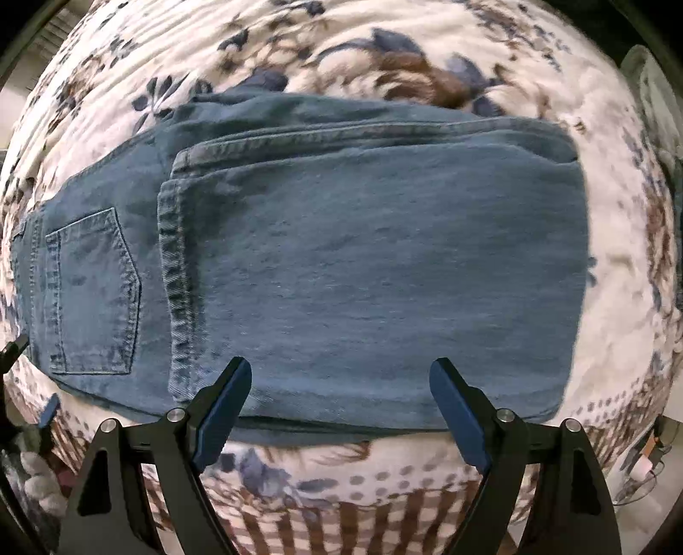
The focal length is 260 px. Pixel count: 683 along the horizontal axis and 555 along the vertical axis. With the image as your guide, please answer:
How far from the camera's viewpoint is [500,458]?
1.85 inches
